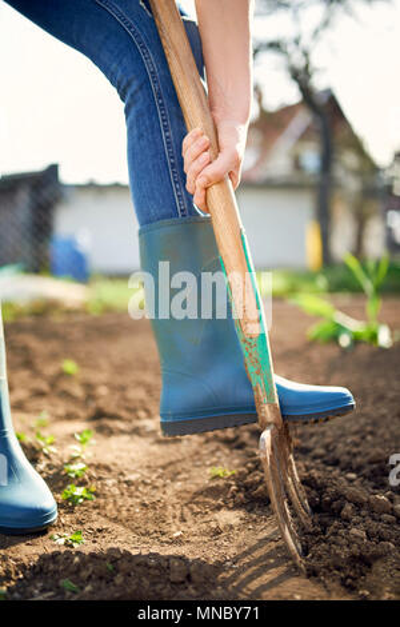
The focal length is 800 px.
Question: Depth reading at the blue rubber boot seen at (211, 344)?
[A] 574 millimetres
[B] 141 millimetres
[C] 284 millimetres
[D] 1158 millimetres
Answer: [D]

